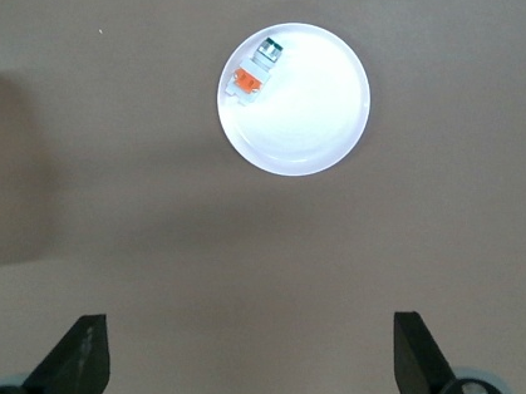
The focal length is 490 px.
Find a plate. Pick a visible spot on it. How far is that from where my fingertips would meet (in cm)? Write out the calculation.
Where the fingertips would meet: at (250, 323), depth ~ 16.4 cm
Plate: at (316, 113), depth ~ 60.1 cm
Forward = object depth - fingertip depth = 60.1 - 16.4 = 43.7 cm
Right of the fingertips ~ 5.3 cm
Down from the fingertips ~ -10.0 cm
Straight-line distance = sqrt(forward**2 + right**2 + down**2) = sqrt(43.7**2 + 5.3**2 + (-10.0)**2) = 45.1 cm
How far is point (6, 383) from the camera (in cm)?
68.7
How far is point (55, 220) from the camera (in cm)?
64.7
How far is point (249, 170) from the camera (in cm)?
62.1
